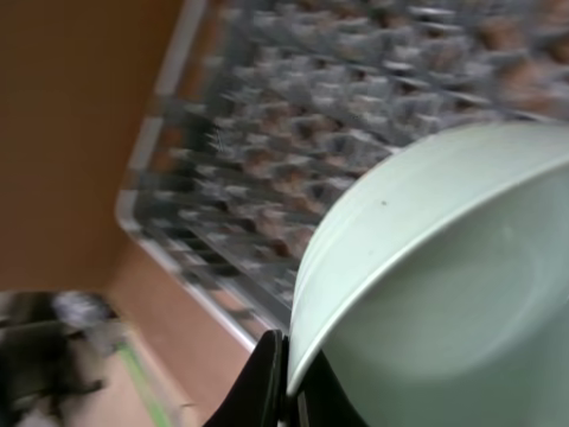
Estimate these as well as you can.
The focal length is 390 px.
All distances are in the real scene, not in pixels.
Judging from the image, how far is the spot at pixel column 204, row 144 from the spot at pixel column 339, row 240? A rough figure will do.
438 mm.

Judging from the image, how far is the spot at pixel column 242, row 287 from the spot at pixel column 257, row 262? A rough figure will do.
36 mm.

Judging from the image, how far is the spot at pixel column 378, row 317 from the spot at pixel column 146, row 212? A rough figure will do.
411 mm.

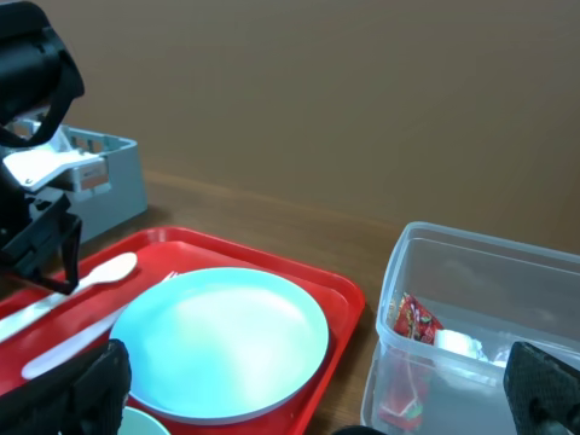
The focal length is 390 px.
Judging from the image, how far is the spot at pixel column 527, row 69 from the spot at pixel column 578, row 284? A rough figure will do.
272 mm.

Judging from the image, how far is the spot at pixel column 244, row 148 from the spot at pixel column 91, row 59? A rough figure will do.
329 mm.

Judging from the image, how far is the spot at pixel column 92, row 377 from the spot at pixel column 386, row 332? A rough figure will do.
186 mm.

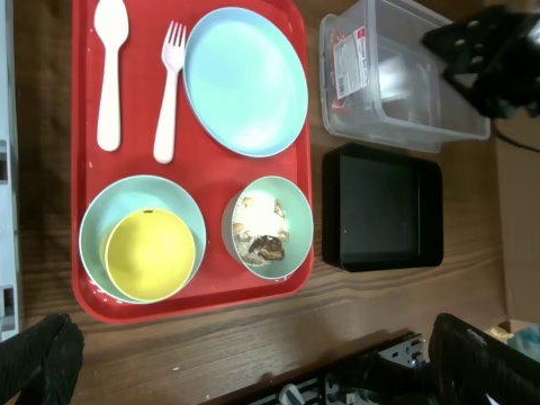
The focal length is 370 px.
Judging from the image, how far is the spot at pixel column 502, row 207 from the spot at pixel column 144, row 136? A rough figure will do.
828 mm.

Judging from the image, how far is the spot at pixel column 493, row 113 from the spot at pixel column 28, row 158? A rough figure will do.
479 mm.

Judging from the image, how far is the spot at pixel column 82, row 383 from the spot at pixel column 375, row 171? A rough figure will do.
492 mm.

